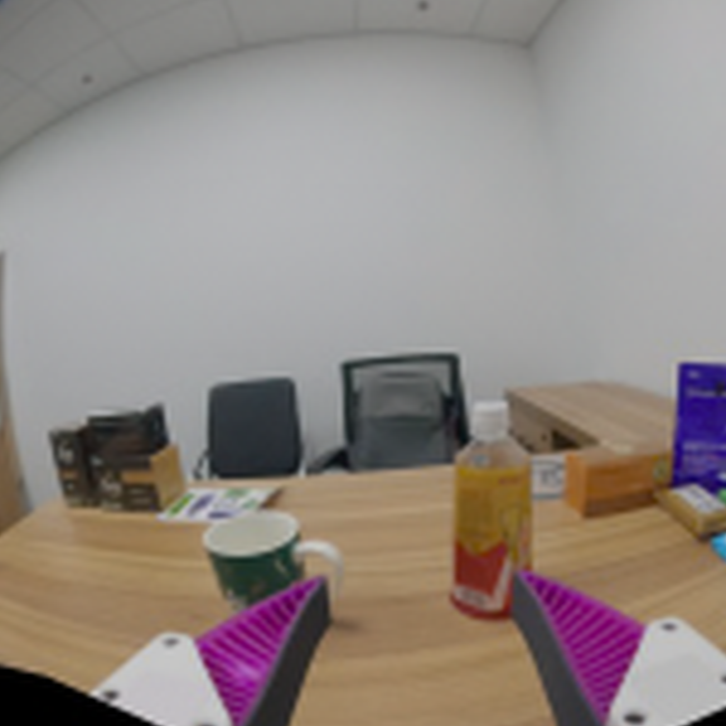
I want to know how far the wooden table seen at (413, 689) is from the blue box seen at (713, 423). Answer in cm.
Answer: 54.1
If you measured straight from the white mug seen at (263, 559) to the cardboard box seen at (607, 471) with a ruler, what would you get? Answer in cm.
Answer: 41.9
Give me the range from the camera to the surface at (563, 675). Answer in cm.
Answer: 7.0
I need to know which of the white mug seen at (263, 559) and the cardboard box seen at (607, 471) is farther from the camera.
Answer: cardboard box
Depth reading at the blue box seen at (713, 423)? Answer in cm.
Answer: 44.8
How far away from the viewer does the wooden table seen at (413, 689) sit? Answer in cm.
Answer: 23.8
